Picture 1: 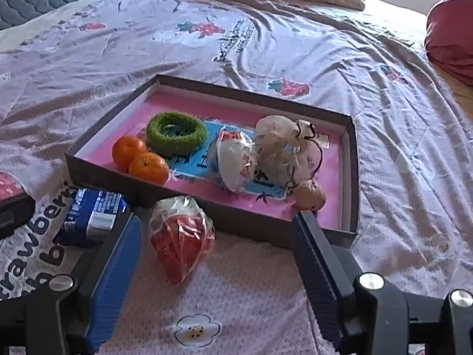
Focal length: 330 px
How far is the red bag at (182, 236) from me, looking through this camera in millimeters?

228 millimeters.

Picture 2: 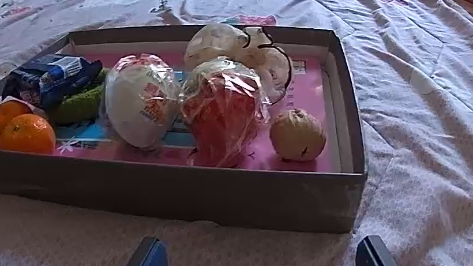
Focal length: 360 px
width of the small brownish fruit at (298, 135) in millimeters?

32 millimeters.

